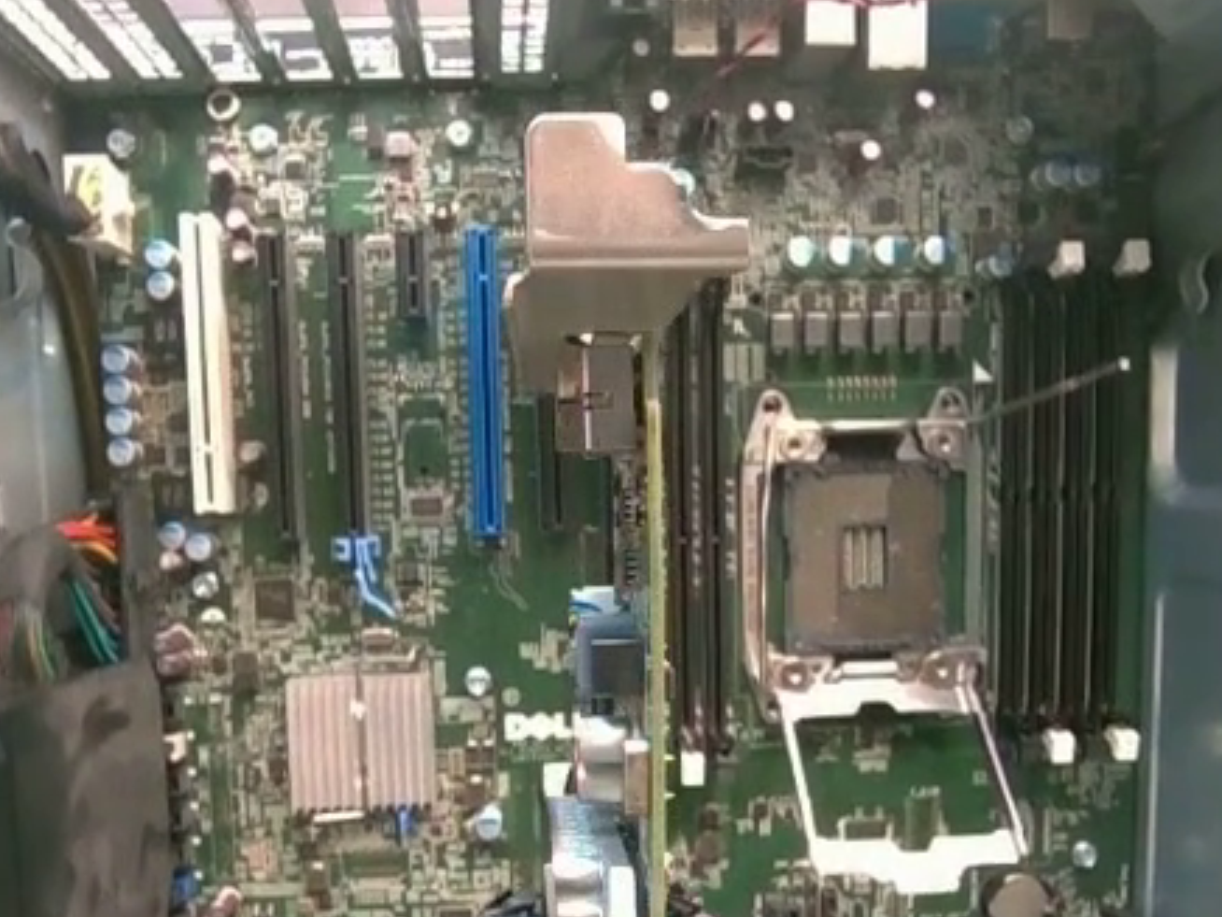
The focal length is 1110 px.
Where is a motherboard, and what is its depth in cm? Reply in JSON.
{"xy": [393, 525], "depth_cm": 33.9}
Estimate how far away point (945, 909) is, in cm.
35.8
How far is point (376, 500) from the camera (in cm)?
33.8
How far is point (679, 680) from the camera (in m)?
0.343
